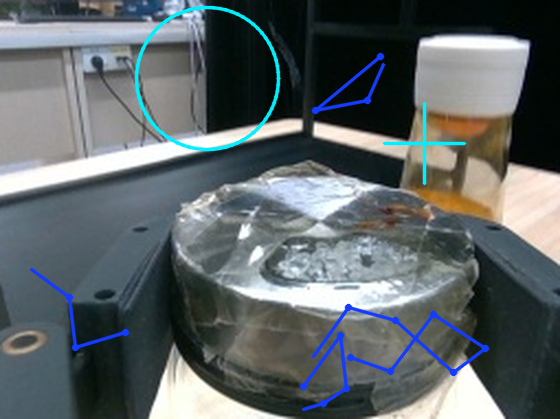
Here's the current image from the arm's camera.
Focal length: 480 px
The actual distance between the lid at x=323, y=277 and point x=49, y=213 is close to 39.0cm.
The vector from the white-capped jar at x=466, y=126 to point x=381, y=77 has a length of 100.0cm.
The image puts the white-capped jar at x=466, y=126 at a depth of 23.0cm.
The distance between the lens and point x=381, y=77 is 117.6cm.
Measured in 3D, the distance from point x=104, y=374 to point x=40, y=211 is 38.3cm.
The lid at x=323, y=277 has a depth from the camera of 7.5cm.
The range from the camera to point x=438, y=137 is 23.8cm.
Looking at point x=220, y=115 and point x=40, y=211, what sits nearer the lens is point x=40, y=211.
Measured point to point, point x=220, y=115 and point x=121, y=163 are 112.8cm apart.
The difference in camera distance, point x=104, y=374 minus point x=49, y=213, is -33.5cm.
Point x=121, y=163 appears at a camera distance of 57.6cm.
